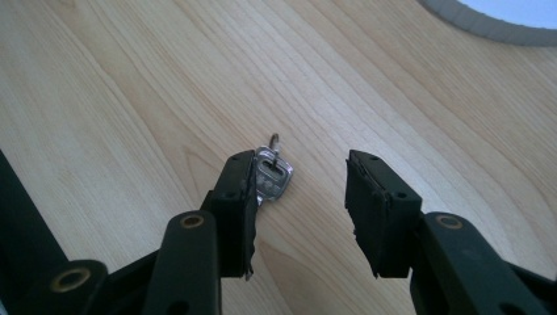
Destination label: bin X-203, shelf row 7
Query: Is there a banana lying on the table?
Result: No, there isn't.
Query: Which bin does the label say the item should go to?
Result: Bin X-203
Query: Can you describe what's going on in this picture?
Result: A black two-fingered gripper is held open over a light wood-grain surface. A small, shiny metal item lies near the left finger, and part of a white object with a rounded grey edge shows in the top right corner.
Query: Tell me the depth offset from the point at (x=141, y=264) to the point at (x=269, y=103).
Result: My estimate is 11.3 cm.
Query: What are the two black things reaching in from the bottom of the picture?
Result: They are the fingers of a gripper.
